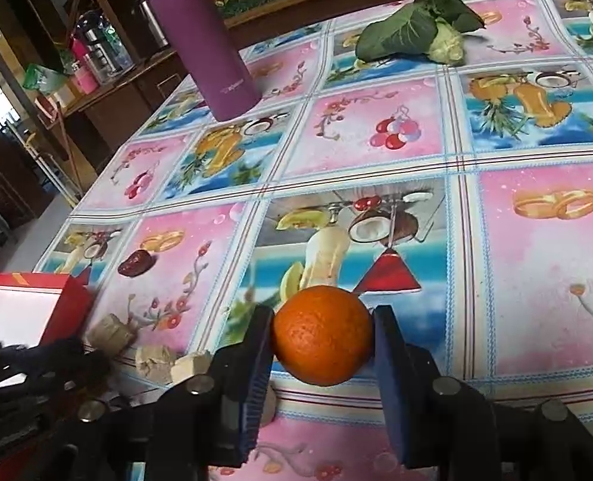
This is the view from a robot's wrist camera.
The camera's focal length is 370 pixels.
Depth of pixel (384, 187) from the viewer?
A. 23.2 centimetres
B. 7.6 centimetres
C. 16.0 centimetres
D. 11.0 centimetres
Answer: A.
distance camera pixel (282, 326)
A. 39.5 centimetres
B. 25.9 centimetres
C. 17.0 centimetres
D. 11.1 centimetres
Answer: D.
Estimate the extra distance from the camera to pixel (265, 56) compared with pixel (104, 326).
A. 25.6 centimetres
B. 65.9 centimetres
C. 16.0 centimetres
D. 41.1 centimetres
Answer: A.
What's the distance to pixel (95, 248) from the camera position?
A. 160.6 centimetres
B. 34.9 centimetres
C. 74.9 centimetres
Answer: B.
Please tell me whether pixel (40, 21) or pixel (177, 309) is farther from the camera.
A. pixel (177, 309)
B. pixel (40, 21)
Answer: B.
